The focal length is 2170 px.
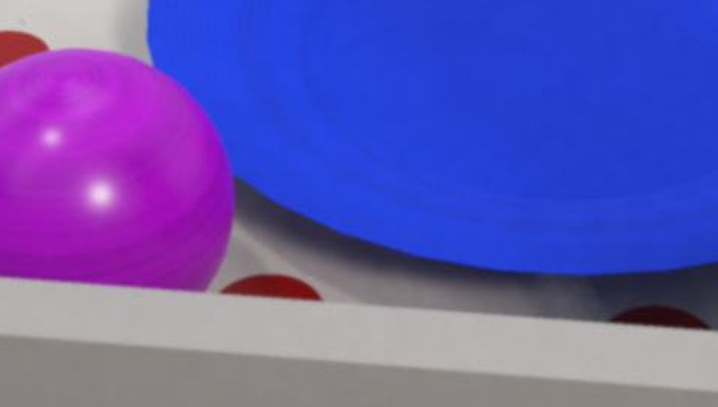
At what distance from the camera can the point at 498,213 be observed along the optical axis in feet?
1.387

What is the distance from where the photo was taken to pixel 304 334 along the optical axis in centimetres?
23.6

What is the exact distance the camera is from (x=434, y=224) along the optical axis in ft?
1.357

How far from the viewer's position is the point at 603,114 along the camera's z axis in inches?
17.92

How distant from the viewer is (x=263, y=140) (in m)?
0.434
